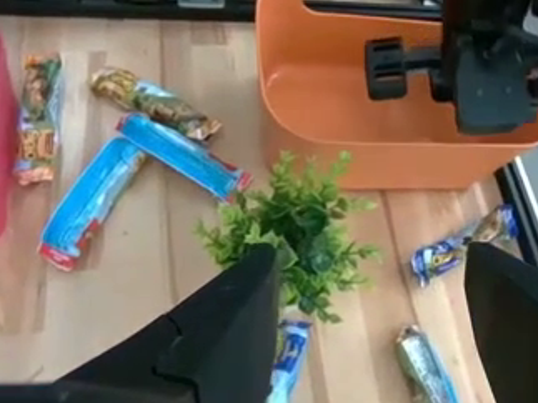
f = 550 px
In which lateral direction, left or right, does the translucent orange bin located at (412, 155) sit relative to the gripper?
Right
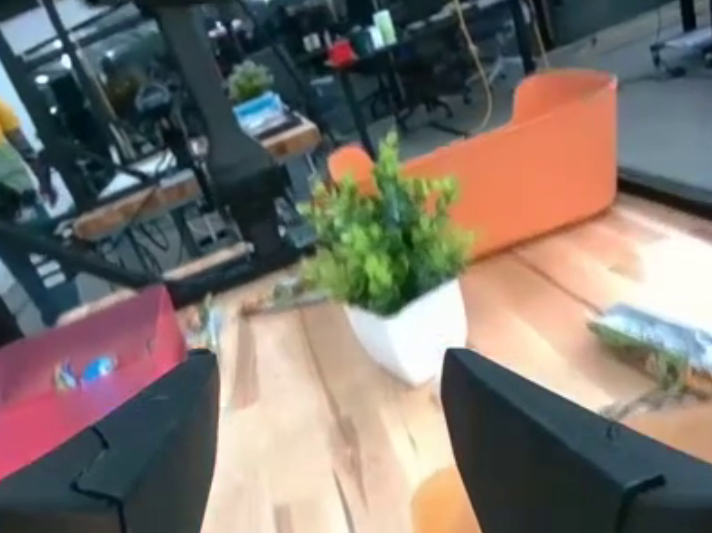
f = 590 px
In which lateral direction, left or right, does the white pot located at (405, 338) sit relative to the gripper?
Right
